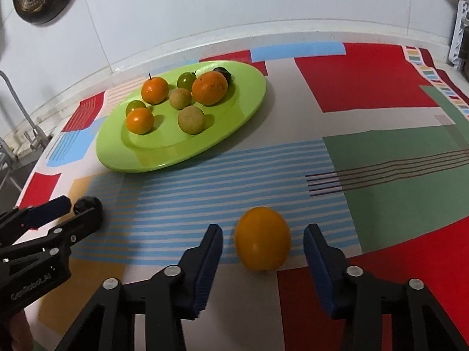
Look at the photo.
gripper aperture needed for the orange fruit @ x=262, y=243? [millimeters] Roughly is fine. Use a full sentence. A gripper closing on the orange fruit @ x=262, y=243 needs an opening of about 31 millimetres.
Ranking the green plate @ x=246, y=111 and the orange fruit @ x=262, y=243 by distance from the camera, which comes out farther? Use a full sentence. Ranking the green plate @ x=246, y=111 and the orange fruit @ x=262, y=243 by depth, the farther comes out as the green plate.
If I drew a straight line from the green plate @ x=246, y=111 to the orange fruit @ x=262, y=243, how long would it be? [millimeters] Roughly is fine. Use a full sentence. A string stretched from the green plate @ x=246, y=111 to the orange fruit @ x=262, y=243 would measure 129 millimetres.
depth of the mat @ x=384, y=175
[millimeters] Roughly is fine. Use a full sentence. From the viewpoint of this photo, the mat @ x=384, y=175 is 155 millimetres away.
